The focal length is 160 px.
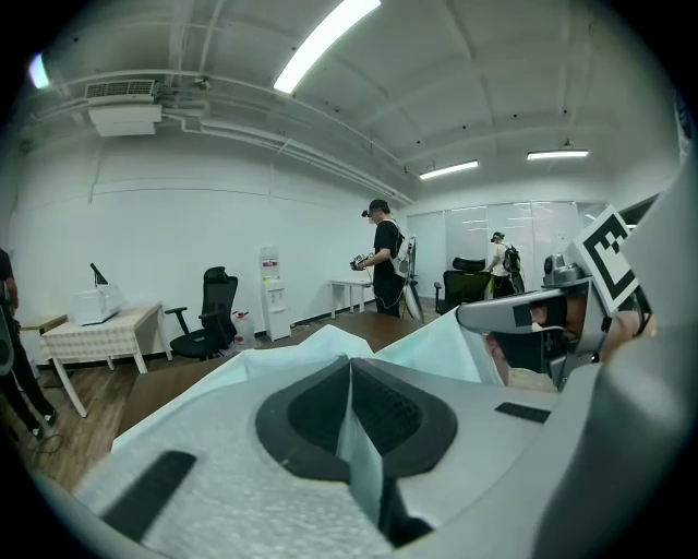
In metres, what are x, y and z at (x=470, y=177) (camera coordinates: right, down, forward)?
(2.947, -2.372, 3.054)

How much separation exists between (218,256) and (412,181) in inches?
194.51

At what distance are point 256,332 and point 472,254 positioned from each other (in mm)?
4538

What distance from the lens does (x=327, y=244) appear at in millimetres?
2944

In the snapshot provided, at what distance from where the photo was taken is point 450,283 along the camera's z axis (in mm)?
1566

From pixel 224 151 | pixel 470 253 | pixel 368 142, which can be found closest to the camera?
pixel 224 151

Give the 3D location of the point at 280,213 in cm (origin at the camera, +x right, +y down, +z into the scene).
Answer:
(-102.0, -95.7, 232.2)

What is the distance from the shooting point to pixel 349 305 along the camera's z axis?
3334mm

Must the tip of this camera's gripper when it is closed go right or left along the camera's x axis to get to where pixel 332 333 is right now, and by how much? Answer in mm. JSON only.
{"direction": "left", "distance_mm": 63}

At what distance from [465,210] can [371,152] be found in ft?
8.31

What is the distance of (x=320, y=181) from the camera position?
278.6cm

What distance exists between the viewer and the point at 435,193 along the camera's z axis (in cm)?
377.7

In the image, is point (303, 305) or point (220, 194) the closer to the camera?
point (220, 194)

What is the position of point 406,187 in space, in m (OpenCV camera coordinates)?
(1.687, -2.567, 4.266)

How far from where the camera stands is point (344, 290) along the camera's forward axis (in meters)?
3.24

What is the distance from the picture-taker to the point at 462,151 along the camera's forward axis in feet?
8.92

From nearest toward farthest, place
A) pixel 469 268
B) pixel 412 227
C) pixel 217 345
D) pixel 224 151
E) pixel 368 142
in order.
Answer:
pixel 217 345 → pixel 469 268 → pixel 224 151 → pixel 368 142 → pixel 412 227

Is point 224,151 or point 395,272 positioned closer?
point 395,272

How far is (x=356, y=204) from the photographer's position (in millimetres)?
3435

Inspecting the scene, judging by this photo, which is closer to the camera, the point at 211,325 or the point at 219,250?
the point at 211,325

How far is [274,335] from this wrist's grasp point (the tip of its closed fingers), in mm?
2377

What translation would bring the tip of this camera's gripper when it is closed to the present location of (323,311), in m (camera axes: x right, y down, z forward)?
(-0.455, 0.600, 2.847)

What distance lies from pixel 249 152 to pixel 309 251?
1833mm

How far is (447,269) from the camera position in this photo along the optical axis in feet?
12.25

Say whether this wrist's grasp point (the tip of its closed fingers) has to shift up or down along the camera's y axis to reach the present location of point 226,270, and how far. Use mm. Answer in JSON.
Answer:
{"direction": "up", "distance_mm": 129}

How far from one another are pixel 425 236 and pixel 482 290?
3.09 m

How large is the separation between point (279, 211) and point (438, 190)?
389.6 cm
